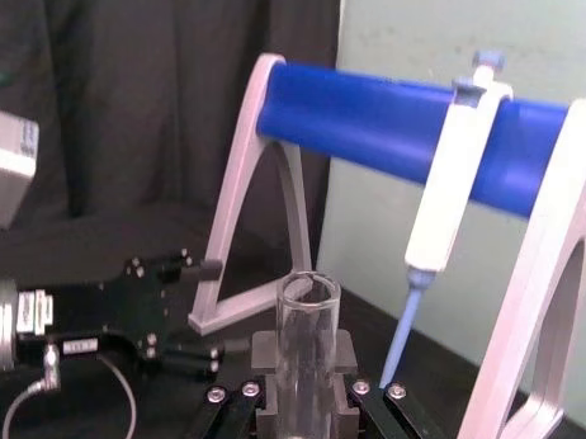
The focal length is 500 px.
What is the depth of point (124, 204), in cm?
84.7
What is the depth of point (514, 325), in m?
0.297
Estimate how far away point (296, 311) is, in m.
0.135
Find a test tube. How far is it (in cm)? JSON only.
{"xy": [293, 333], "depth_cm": 13.6}
